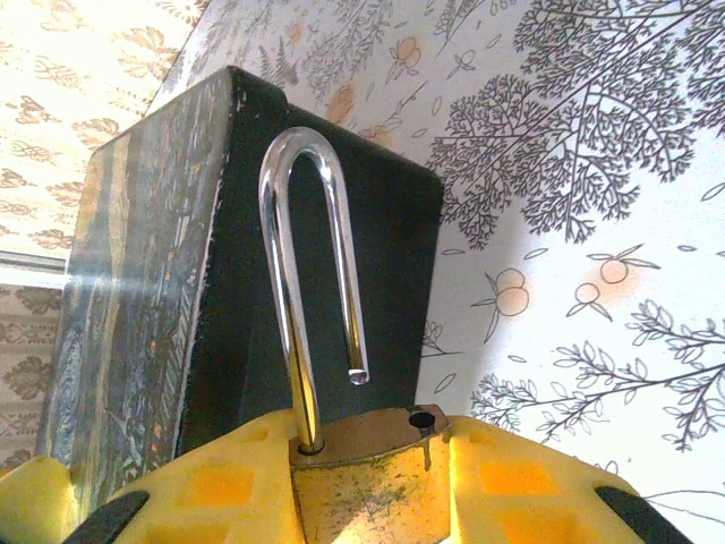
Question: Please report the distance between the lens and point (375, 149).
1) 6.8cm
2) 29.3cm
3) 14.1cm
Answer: 3

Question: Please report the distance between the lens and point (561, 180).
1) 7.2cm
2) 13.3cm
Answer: 2

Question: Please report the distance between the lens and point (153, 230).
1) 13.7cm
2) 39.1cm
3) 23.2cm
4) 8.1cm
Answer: 1

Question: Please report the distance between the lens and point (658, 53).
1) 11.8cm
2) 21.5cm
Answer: 1

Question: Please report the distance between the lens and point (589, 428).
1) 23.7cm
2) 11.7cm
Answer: 2

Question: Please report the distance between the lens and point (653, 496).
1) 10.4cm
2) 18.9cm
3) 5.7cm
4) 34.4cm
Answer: 1

